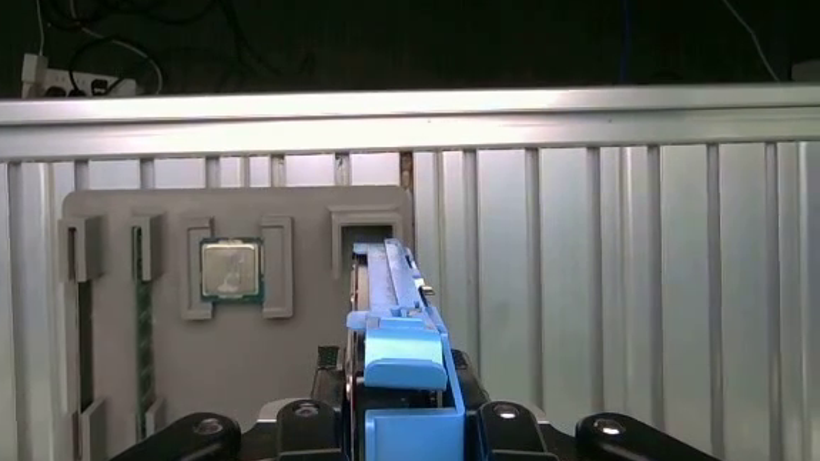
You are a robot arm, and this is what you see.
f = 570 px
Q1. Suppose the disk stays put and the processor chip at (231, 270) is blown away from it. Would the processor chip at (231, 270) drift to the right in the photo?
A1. No

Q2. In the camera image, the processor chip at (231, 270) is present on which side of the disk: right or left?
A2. Left

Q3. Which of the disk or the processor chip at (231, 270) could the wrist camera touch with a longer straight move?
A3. The processor chip

